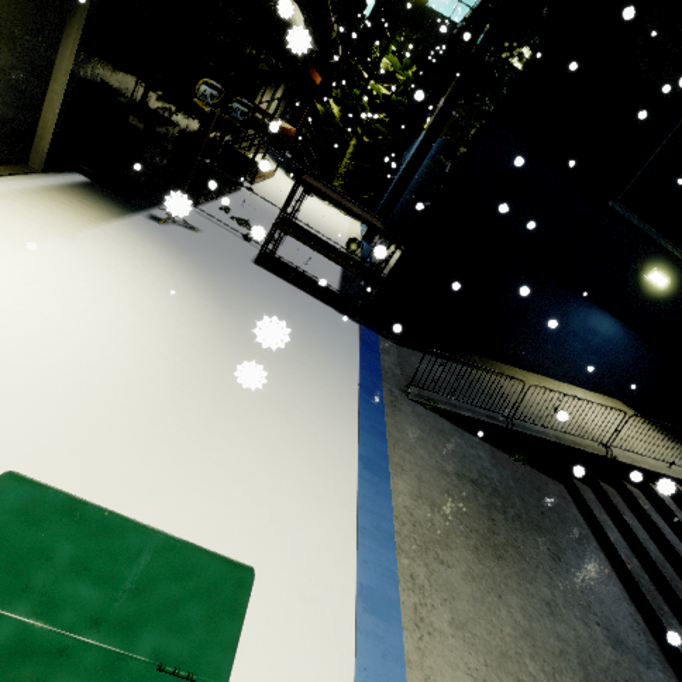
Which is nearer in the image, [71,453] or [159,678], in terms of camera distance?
[159,678]

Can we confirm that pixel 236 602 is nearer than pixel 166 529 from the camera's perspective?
Yes

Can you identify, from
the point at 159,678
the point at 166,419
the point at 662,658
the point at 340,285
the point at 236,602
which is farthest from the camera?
the point at 340,285

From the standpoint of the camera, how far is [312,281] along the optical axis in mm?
11130

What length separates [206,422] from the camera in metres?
5.05

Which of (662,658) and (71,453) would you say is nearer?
(71,453)

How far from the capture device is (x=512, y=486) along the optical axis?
770 cm

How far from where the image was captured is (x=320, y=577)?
408 cm

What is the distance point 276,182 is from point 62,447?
18.4m

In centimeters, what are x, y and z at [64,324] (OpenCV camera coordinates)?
(-306, -16, 519)

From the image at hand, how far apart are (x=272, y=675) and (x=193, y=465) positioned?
1974mm

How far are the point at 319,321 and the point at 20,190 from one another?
5.25 meters

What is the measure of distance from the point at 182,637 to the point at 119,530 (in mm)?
621

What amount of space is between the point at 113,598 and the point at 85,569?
0.18m

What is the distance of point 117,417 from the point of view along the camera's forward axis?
445cm

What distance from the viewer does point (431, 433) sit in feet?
25.5

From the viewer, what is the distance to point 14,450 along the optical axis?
3.64 m

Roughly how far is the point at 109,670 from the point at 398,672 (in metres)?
2.76

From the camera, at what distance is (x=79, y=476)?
147 inches

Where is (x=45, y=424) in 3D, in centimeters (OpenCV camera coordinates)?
(-251, 73, 397)

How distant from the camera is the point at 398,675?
362 centimetres

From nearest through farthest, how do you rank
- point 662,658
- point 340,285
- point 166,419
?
1. point 166,419
2. point 662,658
3. point 340,285

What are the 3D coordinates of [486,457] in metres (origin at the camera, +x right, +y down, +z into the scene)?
(2.73, 2.18, 8.16)
